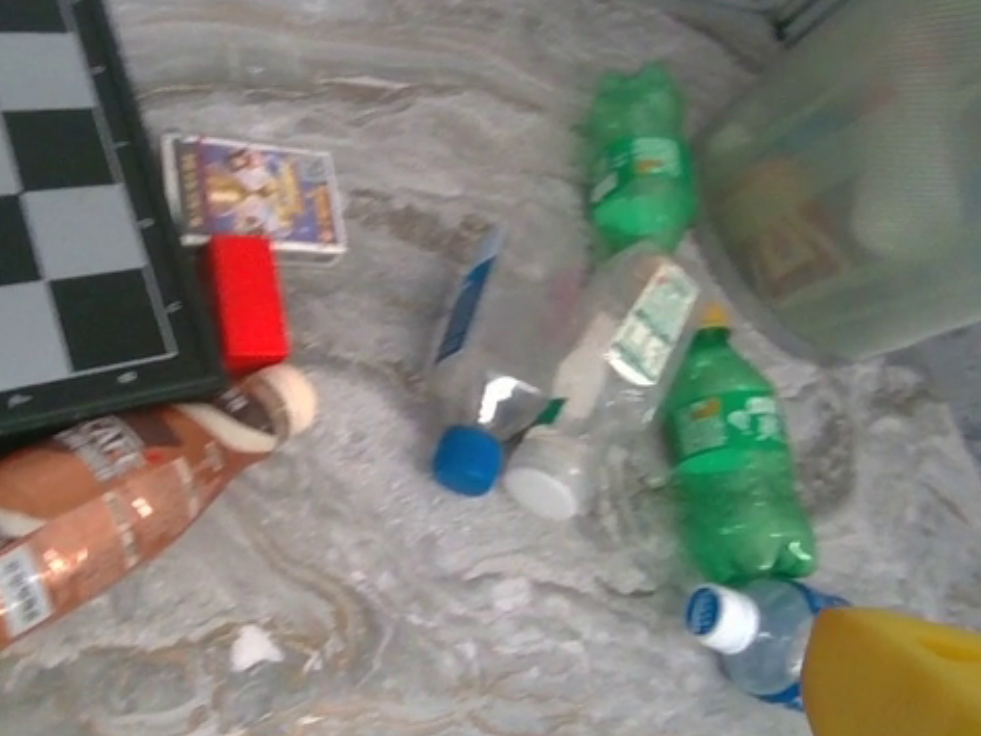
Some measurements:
Tell me whether the blue-capped bottle near x=759, y=626 needs to go down or up in the image to reach the red block near x=237, y=263.
A. up
B. down
A. up
Does the brown bottle near x=52, y=522 lie farther from the camera than the blue-capped bottle near x=759, y=626, or closer to it?
A. farther
B. closer
B. closer
Judging by the photo, is the red block near x=237, y=263 more to the left or more to the right than the blue-capped bottle near x=759, y=626?
A. left
B. right
A. left
On screen, relative to the brown bottle near x=52, y=522, is the red block near x=237, y=263 up or down?
A. up
B. down
A. up
To avoid the brown bottle near x=52, y=522, does the gripper go right or left?
A. left
B. right
B. right
